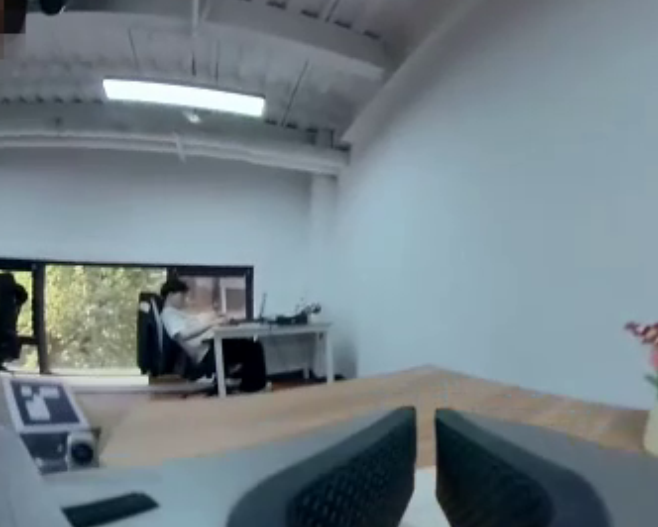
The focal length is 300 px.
More than 2 meters between the camera and the spot at (x=326, y=284)?
Yes

When you look at this picture and think about how far things are from the camera, which would you say is nearer, the spot at (x=579, y=310) or the spot at (x=312, y=345)?
spot at (x=579, y=310)

depth from camera for the spot at (x=163, y=153)
In meters, please. Digits only.
3.52

